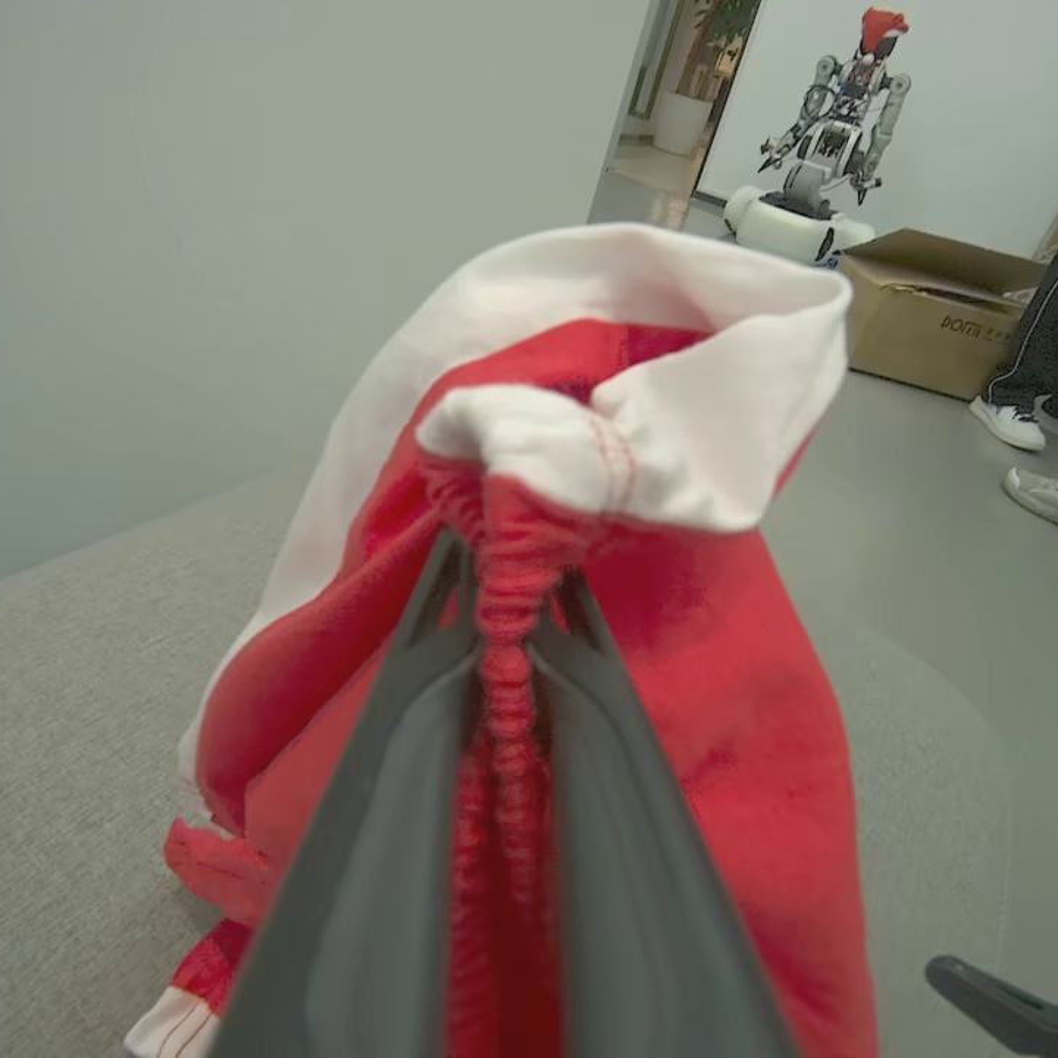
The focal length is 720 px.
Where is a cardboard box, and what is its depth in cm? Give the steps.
Position in the image: (932, 284)
Edge pixels: (909, 383), (948, 238)
Size in pixels = sqrt((948 - 909)**2 + (383 - 238)**2) = 150 px
Physical size ~ 42.9 cm
Depth = focal length * physical size / size in pixels = 720 * 42.9 / 150 = 205.9 cm
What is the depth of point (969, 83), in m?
3.07
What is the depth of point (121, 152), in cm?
61.0
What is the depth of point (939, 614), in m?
1.29
